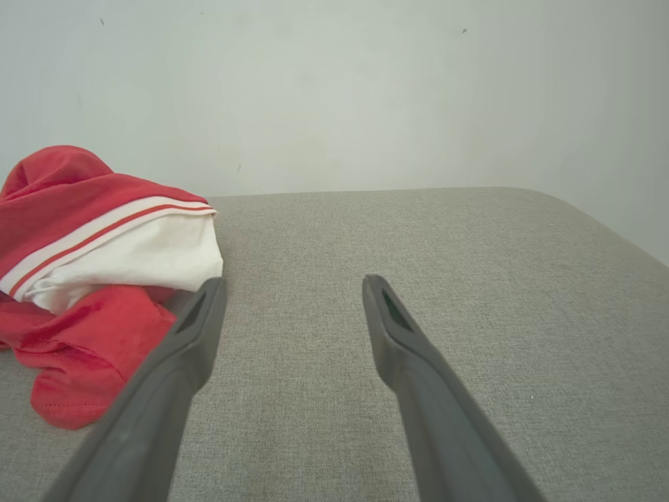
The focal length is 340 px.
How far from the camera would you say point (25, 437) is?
0.176 metres
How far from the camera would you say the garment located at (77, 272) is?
0.197 metres
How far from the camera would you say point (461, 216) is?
0.417 metres
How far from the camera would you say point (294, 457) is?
0.176 metres
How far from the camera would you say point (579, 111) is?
0.635 metres
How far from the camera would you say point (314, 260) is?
0.319 metres
